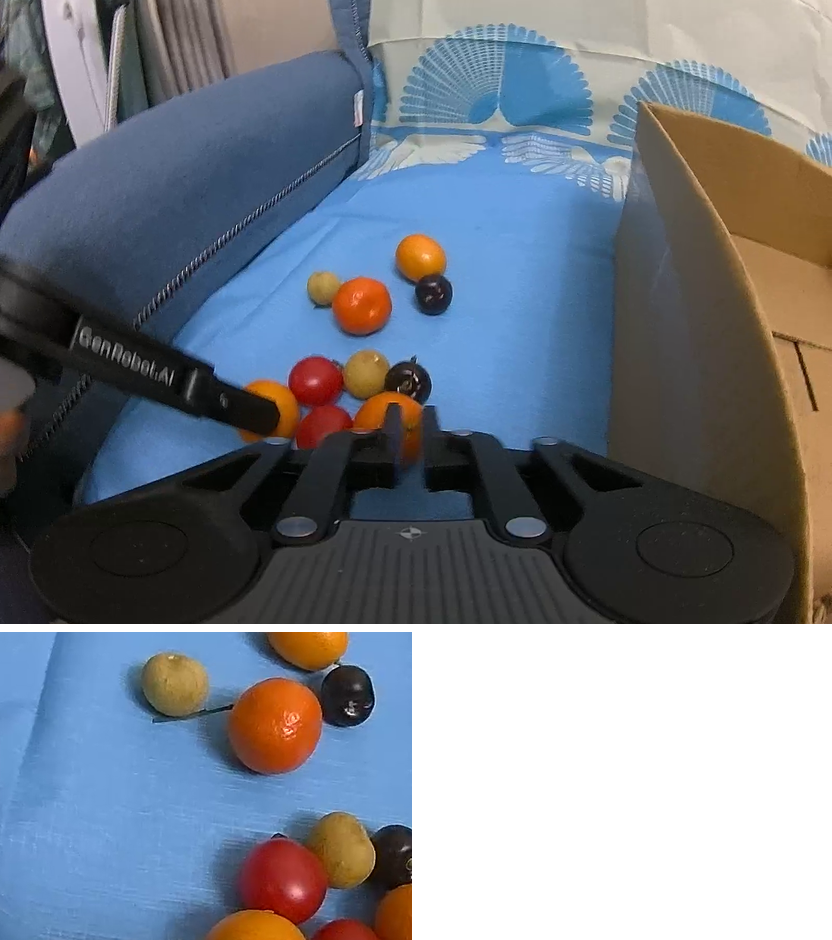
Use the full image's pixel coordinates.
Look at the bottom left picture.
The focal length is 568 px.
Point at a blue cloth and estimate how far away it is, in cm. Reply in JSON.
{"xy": [32, 821], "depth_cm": 19.0}
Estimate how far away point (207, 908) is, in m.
0.201
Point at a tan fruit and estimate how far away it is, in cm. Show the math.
Position in the image: (341, 849)
Edge pixels: (323, 816), (362, 882)
Span in the image = √((362 − 323)² + (882 − 816)²) = 77 px
Physical span ≈ 2.9 cm
Depth = focal length × physical span / span in the image = 568 × 2.9 / 77 = 21.4 cm
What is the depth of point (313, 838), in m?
0.212
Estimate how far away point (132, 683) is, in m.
0.229
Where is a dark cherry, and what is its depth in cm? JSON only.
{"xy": [397, 855], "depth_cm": 21.5}
